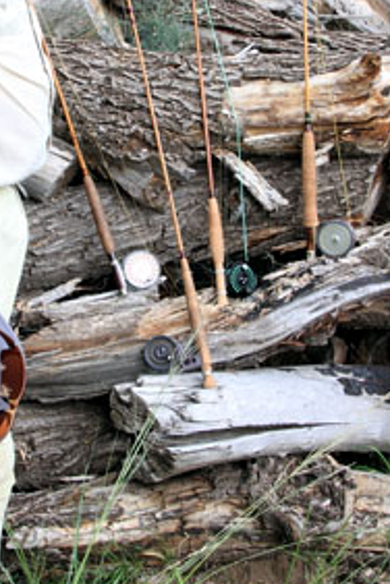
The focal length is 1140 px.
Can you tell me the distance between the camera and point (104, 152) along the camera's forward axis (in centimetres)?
399

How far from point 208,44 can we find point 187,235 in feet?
3.89

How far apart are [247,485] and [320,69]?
1507 millimetres

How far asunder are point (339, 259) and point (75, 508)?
1.19 m

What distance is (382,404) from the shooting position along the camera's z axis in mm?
3729

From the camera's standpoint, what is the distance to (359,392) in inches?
147

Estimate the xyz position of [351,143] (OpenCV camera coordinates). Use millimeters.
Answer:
(550, -521, 4013)

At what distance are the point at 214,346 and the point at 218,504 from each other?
496 millimetres

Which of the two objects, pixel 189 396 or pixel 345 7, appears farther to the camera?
pixel 345 7

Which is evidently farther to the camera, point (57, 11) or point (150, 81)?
point (57, 11)

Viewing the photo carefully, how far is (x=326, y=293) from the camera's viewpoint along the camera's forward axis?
3763 millimetres

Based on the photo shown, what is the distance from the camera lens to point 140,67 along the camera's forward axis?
4.07 metres

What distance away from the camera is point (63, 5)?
4.93 metres

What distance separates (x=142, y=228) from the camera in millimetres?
4043

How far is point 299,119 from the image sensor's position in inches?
158

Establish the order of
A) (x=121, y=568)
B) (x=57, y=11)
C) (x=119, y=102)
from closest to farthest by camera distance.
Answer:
(x=121, y=568), (x=119, y=102), (x=57, y=11)

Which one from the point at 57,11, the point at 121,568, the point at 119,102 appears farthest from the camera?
the point at 57,11

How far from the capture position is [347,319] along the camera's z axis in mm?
3841

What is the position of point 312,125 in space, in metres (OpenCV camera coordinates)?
(0.41, -0.58, 3.97)

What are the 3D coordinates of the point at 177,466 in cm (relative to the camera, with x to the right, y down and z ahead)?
(-5, 51, 339)

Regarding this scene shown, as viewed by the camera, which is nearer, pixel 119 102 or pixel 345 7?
pixel 119 102

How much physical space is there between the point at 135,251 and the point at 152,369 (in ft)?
1.69

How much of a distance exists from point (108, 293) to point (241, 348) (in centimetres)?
48
